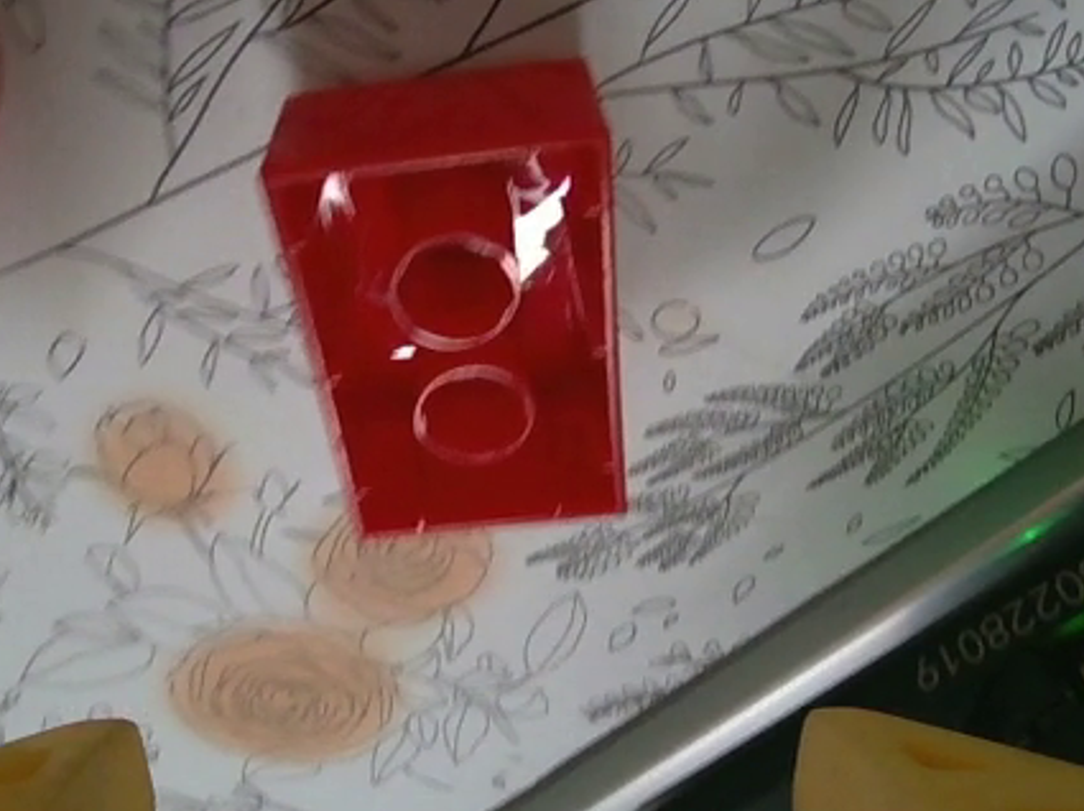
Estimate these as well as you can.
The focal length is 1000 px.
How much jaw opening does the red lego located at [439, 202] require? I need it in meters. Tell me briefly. To grasp the red lego located at [439, 202], the gripper must open about 0.030 m.
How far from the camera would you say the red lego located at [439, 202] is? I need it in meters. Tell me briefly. The z-distance from the camera to the red lego located at [439, 202] is 0.096 m.
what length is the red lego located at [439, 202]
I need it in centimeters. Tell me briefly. The real-world length of the red lego located at [439, 202] comes to approximately 4.9 cm.
